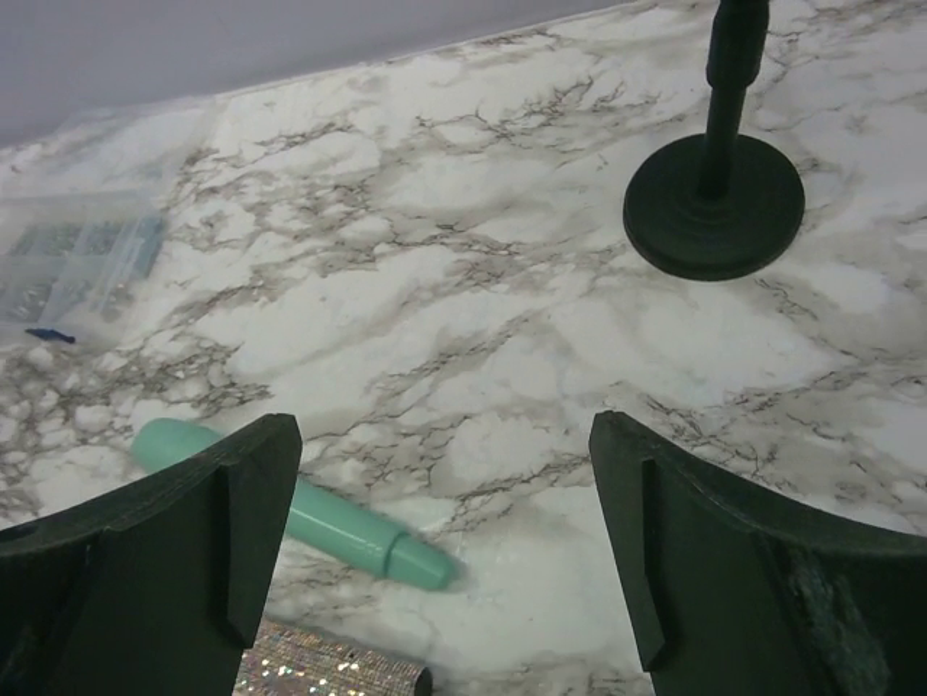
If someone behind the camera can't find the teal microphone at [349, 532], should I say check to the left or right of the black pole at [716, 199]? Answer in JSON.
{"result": "left"}

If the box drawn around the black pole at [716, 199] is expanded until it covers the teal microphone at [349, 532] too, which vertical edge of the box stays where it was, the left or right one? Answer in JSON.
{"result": "right"}

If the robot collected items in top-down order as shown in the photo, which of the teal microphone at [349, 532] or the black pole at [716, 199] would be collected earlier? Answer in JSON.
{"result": "the black pole"}

